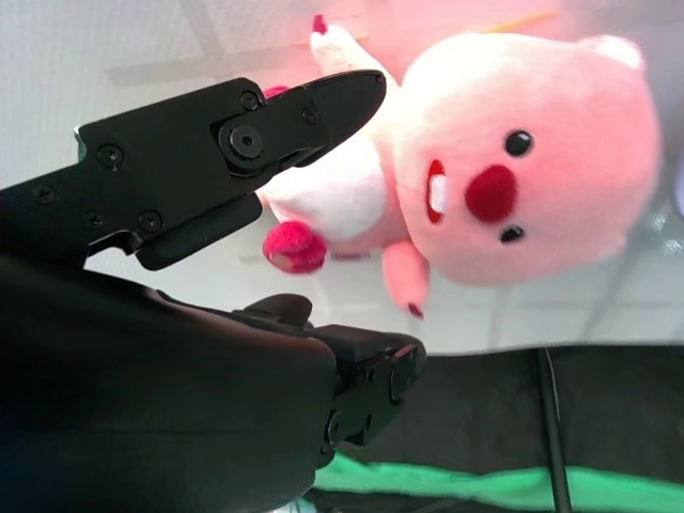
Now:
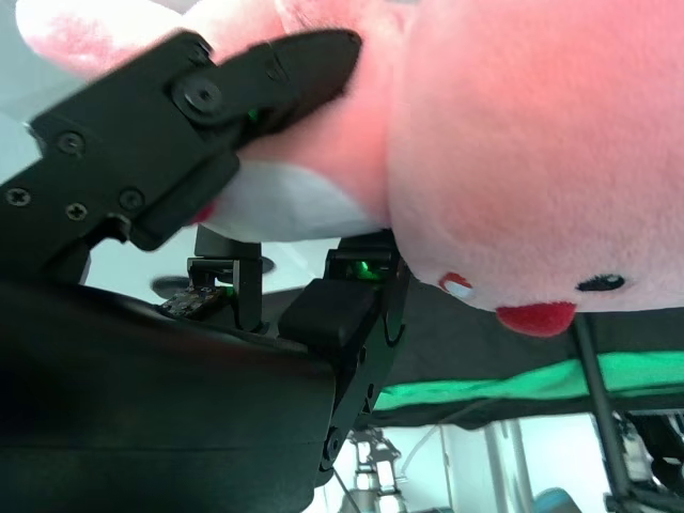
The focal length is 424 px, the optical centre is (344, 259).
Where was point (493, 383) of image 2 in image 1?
[468, 477]
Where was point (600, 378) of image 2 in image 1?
[566, 492]
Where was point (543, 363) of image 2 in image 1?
[516, 466]
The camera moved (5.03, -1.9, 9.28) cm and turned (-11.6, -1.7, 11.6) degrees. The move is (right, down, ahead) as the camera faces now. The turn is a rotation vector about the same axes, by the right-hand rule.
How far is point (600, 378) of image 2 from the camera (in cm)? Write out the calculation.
Same point in image 1: (566, 492)
Lens distortion: small
With the camera's turn undone = (566, 492) rotated by (11.6, 1.7, -11.6) degrees = (597, 347)
Disparity in y = 347 - 378 = -31 px
Pixels from centre = 347 - 259 = 88 px
Depth = (focal length · move down - pixels from centre · move ahead) / disparity = (424 · (-1.9) - 88 · 9.28) / (-31) = (-805.6 - 816.64) / (-31) = -1622.24 / (-31) = 52.3 cm
